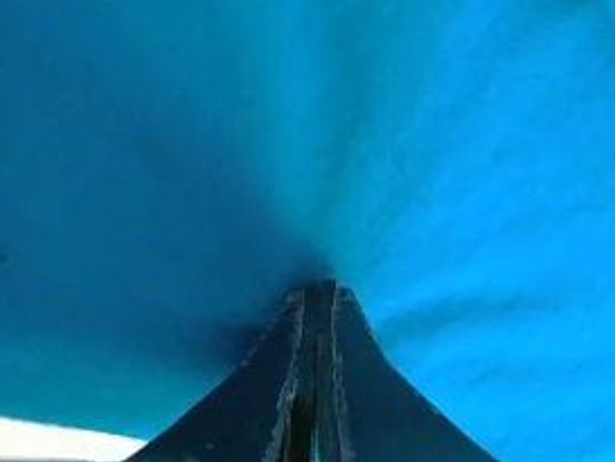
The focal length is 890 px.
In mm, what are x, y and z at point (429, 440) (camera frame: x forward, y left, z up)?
(87, -12, -20)

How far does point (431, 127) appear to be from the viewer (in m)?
0.139

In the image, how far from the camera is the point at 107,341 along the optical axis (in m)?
0.134

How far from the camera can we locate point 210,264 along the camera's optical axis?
133 millimetres

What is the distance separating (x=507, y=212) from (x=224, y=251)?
5.6cm

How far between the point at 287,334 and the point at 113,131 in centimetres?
3.6

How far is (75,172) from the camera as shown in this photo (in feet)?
0.378

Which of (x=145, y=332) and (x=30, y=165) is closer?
(x=30, y=165)

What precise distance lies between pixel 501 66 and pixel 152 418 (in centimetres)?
8.0

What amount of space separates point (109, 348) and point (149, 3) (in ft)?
0.180

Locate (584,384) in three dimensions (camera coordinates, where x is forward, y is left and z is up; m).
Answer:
(0.213, -0.067, -0.037)

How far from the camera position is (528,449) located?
219 mm

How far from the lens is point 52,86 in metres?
0.107

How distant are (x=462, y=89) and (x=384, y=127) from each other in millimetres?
15

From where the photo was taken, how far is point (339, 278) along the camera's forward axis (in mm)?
147

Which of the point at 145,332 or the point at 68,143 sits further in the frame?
the point at 145,332

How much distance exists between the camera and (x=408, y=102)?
0.134m

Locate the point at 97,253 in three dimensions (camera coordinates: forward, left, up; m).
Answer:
(0.124, 0.029, -0.003)

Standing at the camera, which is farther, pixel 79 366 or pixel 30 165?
pixel 79 366

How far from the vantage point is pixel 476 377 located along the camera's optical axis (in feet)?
0.613
